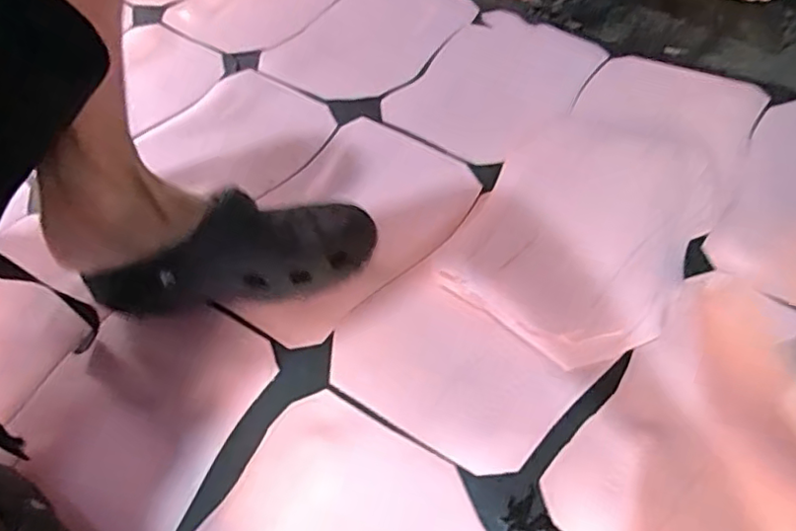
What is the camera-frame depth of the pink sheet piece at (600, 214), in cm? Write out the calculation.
Opposite edges: (720, 77), (535, 350)
True span across the line of sight ~ 31.5 cm
Span in the image = sqrt((720 - 535)**2 + (350 - 77)**2) = 330 px
Focal length ~ 590 px
Distance = focal length * true span / span in the image = 590 * 31.5 / 330 = 56.3 cm
